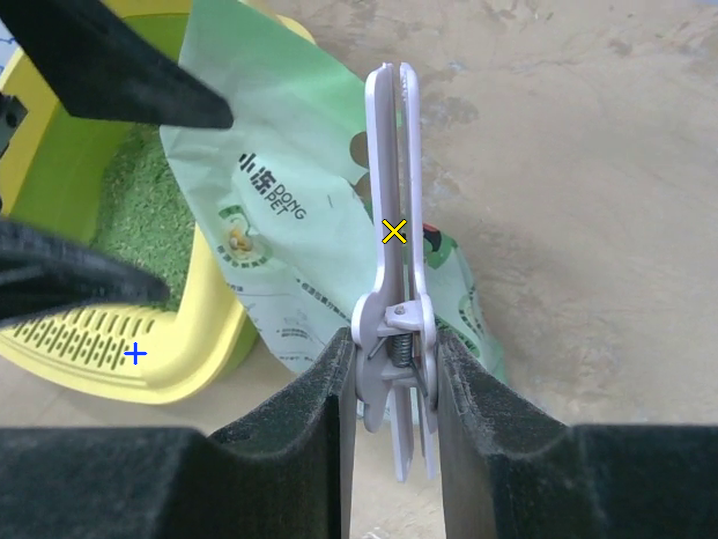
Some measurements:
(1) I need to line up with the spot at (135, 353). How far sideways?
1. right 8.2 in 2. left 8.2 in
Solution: 2.
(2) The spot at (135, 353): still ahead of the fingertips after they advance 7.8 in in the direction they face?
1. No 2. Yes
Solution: 1.
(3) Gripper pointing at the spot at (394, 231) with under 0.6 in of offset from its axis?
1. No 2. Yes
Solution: 1.
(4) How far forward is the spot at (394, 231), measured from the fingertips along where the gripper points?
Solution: 0.7 in
